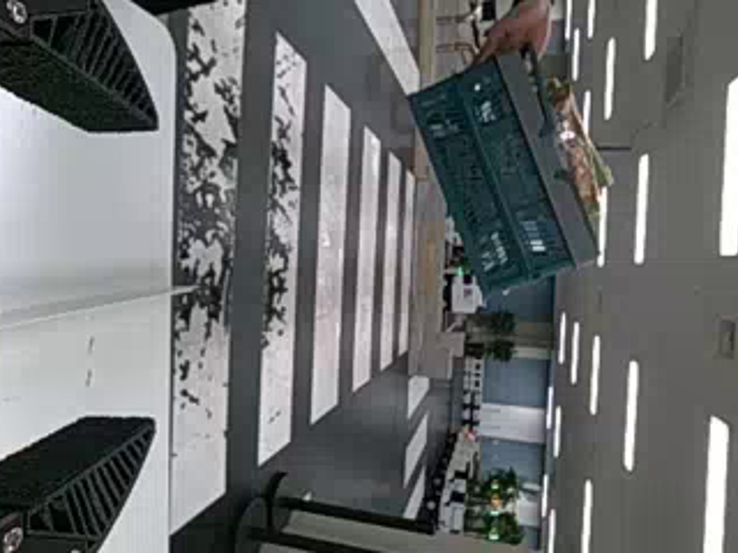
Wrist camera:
Depth estimate for the surface at (612, 478), please. Report lengths in meters. 6.73
How far into the scene is the surface at (294, 501), counting from the camera? Report lengths in meters. 2.84
The surface at (709, 404) further away than the surface at (453, 521)? No
